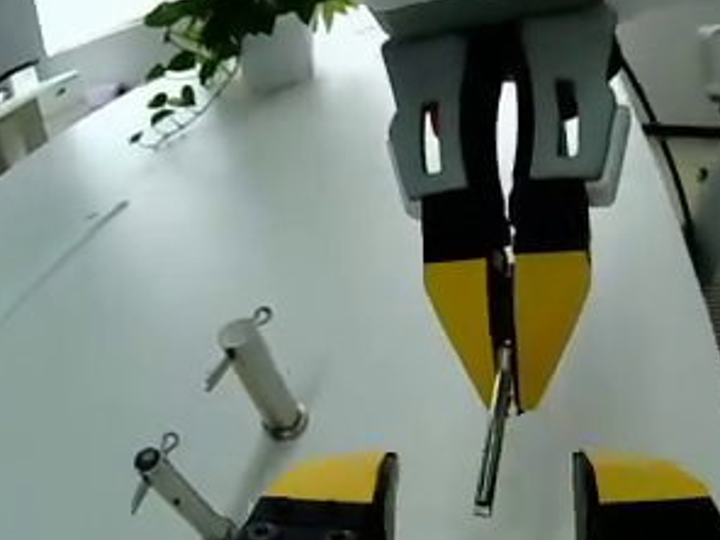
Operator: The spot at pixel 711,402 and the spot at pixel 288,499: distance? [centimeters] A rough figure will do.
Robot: 21
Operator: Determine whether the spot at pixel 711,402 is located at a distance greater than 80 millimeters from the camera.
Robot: Yes
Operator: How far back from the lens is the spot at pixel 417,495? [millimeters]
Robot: 211
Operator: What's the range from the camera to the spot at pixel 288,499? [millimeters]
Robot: 94
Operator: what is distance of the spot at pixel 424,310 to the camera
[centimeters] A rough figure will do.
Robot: 31
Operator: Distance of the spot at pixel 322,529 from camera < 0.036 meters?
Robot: No
